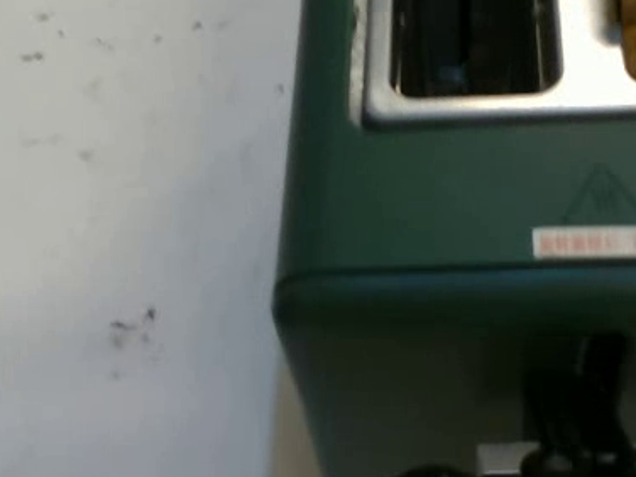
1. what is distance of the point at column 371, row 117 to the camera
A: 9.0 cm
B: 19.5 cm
B
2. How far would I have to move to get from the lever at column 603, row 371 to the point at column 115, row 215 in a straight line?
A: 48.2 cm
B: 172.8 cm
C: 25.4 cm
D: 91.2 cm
C
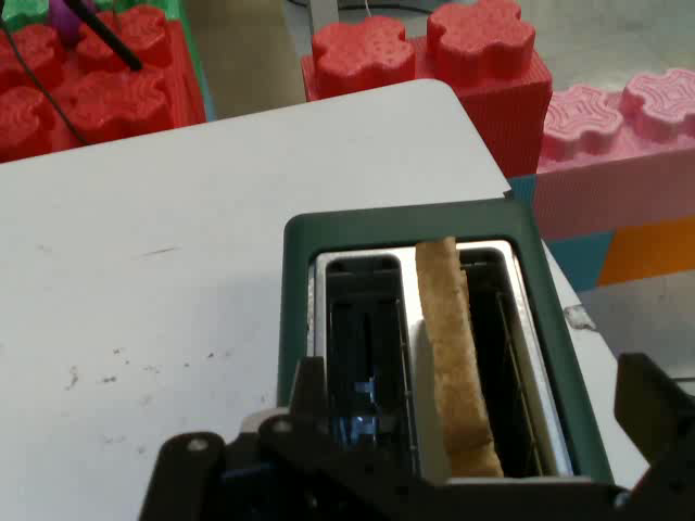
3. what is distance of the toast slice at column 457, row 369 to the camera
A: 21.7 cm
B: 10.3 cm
A
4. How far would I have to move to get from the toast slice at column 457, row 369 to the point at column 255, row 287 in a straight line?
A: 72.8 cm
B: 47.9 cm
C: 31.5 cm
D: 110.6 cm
C
